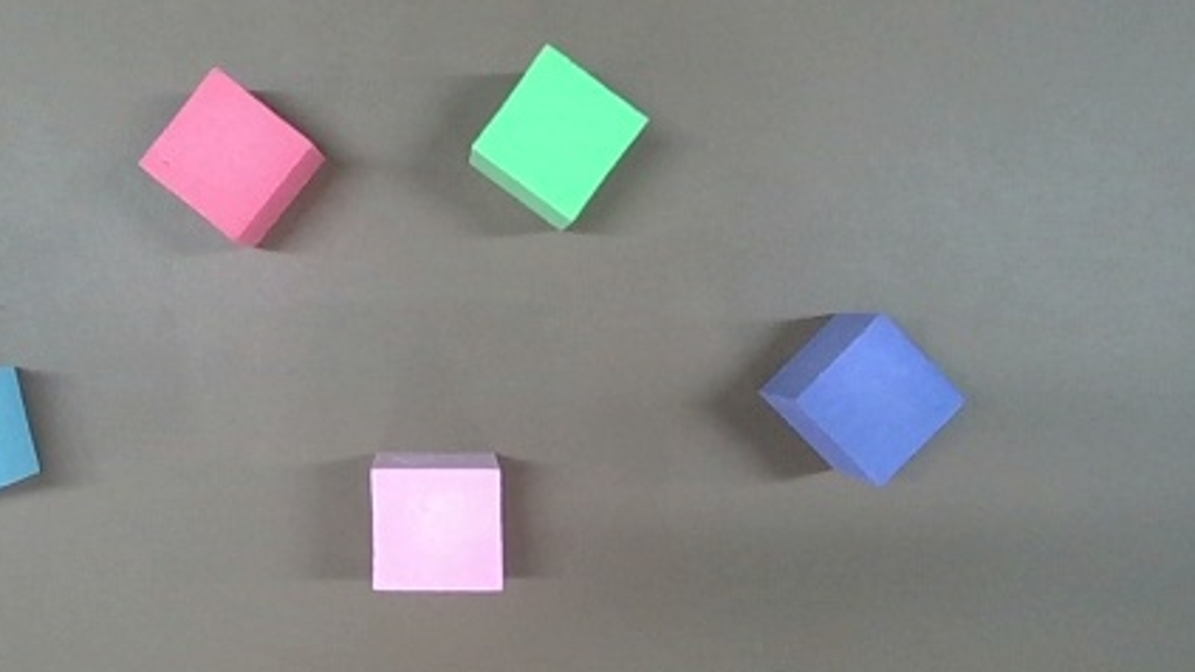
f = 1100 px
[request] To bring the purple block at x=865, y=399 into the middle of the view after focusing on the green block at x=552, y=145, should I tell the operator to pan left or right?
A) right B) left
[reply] A
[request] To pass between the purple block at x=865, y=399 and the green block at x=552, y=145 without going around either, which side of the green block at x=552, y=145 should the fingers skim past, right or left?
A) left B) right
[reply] B
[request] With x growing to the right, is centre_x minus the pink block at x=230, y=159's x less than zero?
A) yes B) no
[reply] B
